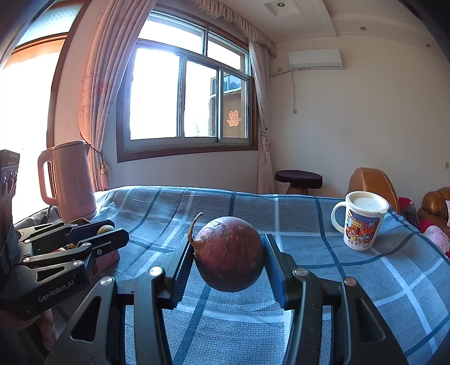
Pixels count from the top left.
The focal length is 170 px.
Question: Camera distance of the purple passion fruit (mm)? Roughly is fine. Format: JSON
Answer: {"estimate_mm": 90}

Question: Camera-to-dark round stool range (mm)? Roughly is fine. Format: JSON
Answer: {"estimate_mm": 1835}

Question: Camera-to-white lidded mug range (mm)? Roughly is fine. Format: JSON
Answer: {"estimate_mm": 238}

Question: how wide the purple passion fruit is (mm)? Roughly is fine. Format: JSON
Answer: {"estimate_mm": 42}

